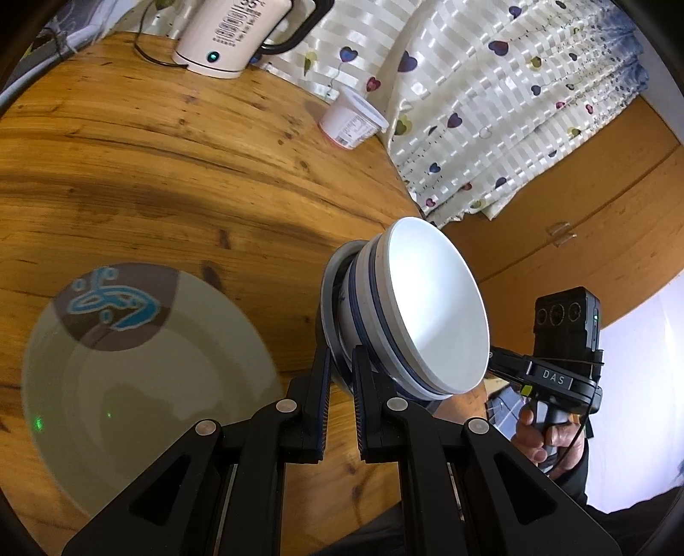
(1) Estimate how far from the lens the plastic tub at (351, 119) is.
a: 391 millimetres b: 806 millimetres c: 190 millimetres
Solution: a
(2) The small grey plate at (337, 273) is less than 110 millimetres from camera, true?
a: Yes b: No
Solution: b
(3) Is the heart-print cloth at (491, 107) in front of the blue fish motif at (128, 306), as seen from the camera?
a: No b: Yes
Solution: a
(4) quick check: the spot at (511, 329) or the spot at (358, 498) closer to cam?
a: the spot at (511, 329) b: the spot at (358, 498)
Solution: b
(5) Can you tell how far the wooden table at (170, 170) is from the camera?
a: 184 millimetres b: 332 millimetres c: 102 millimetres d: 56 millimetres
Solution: a
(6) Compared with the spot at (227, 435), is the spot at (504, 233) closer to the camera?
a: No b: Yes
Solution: a
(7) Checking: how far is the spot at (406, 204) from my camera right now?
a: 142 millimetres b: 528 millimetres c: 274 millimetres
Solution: b
